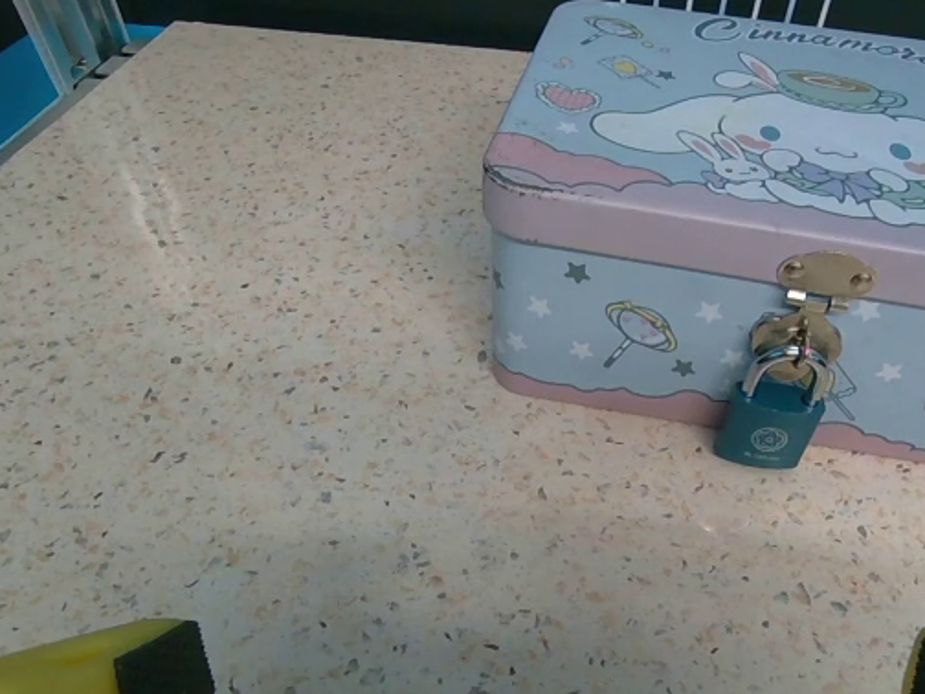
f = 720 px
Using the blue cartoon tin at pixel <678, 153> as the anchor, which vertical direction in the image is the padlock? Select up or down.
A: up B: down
B: down
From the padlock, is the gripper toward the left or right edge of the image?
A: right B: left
B: left
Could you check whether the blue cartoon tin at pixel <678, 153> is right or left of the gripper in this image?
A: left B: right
B: right
